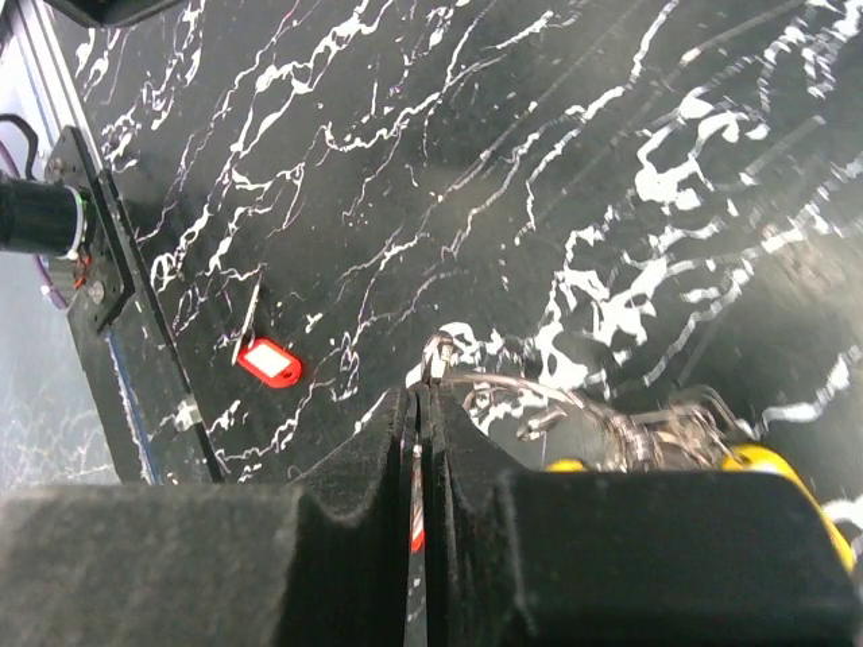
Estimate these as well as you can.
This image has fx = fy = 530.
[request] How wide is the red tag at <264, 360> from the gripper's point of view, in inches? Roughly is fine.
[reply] around 1 in
